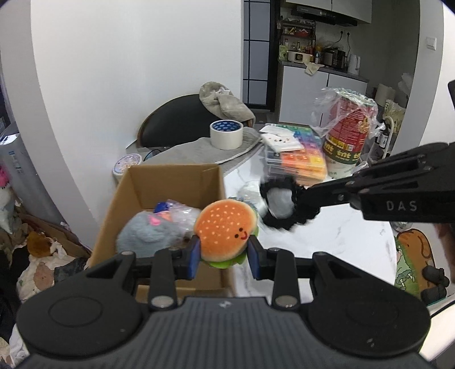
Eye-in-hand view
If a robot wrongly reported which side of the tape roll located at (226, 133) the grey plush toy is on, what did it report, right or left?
right
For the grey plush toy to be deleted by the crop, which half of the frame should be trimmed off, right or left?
left
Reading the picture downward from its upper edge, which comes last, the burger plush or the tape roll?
the burger plush
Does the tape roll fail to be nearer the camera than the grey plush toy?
yes
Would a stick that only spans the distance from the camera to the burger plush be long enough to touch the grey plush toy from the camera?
no
